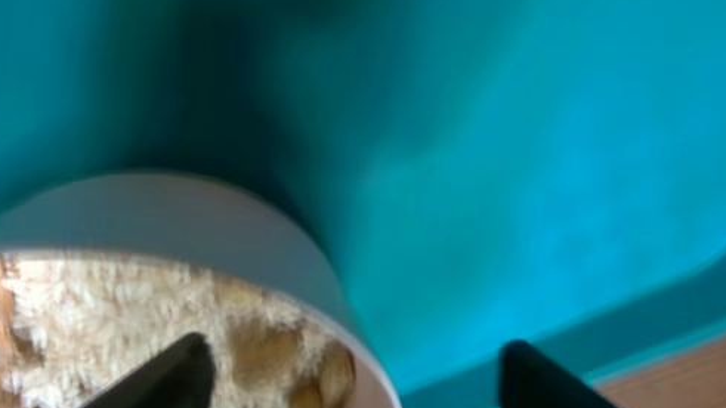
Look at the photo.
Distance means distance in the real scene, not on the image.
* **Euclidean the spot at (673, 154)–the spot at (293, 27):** 10.6cm
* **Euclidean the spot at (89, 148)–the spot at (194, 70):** 3.3cm
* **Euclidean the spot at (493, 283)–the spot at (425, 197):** 4.0cm
